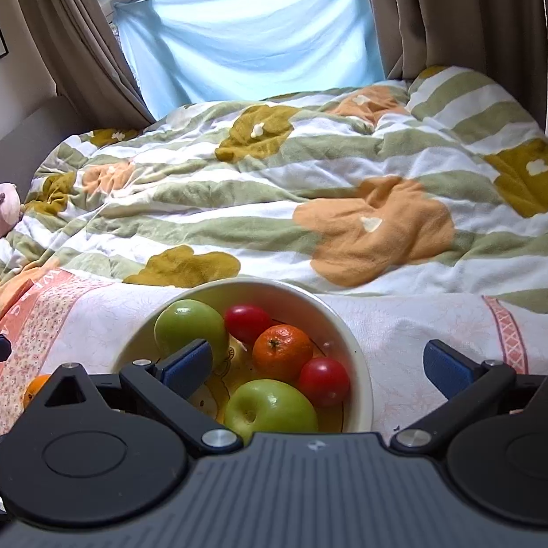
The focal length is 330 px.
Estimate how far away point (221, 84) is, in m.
1.292
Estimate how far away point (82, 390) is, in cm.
6.4
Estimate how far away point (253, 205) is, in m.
0.653
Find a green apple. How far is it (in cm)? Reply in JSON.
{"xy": [262, 405], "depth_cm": 15.7}
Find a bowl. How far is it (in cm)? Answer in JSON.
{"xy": [289, 304], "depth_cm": 22.9}
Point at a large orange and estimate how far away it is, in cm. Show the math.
Pixel: (284, 348)
Endpoints: (259, 336), (302, 367)
Size in pixels = √((302 − 259)² + (367 − 336)²) = 53 px
Physical size ≈ 3.4 cm
Distance = focal length × physical size / size in pixels = 330 × 3.4 / 53 = 21.2 cm
